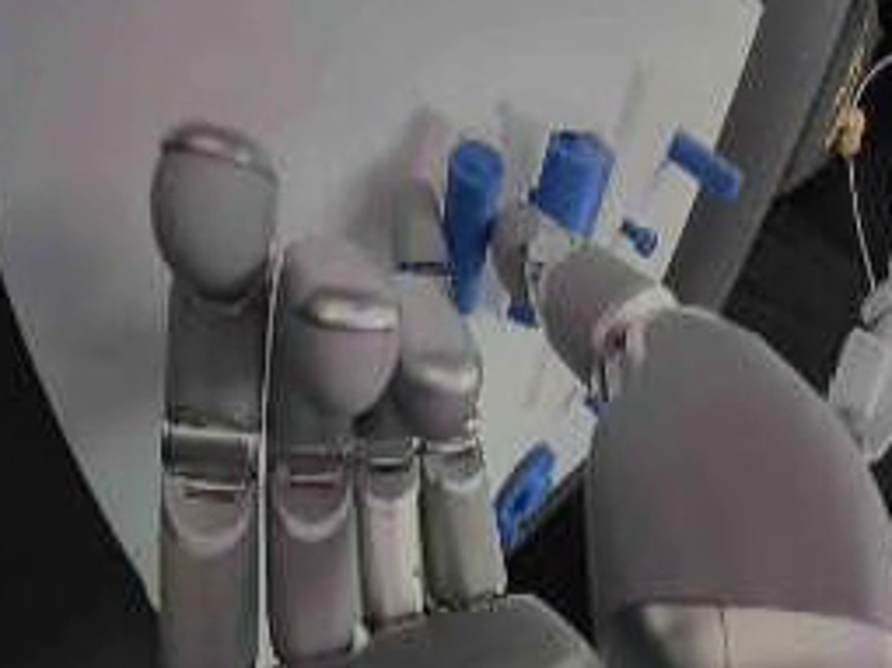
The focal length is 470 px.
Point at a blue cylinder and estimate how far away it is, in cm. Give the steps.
Pixel: (575, 173)
Edge pixels: (540, 171), (603, 190)
Span in the image = sqrt((603 - 540)^2 + (190 - 171)^2) = 66 px
True span ≈ 2.3 cm
Distance = focal length * true span / span in the image = 470 * 2.3 / 66 = 16.4 cm
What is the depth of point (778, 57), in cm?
35.3
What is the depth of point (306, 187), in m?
0.12
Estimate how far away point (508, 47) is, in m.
0.14
